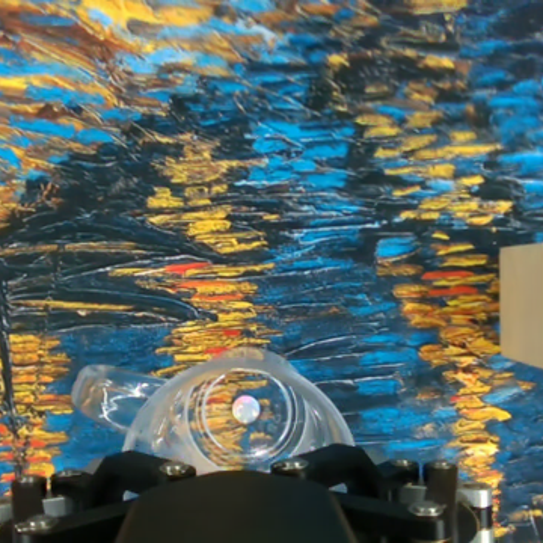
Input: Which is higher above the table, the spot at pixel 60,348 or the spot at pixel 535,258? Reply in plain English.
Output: The one that's higher is the spot at pixel 535,258.
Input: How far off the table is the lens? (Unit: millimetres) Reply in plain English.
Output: The lens's height over the table is 384 mm.
